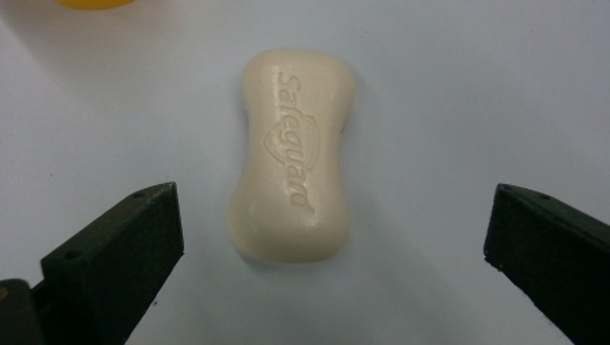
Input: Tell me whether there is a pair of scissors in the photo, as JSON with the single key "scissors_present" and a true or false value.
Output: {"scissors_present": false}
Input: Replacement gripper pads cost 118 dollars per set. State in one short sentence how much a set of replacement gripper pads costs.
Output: A set of replacement gripper pads costs 118 dollars.
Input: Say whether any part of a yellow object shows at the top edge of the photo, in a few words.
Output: Yes, at the top left.
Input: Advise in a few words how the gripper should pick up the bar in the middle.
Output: Grip gently across the narrow waist.
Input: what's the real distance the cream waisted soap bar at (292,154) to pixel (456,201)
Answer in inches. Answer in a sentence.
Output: The straight-line distance between the cream waisted soap bar at (292,154) and pixel (456,201) is 3.6in.
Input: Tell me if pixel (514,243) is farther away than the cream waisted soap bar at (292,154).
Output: No
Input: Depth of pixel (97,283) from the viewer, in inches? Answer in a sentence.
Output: Measured from the camera, pixel (97,283) is 2.4in away.
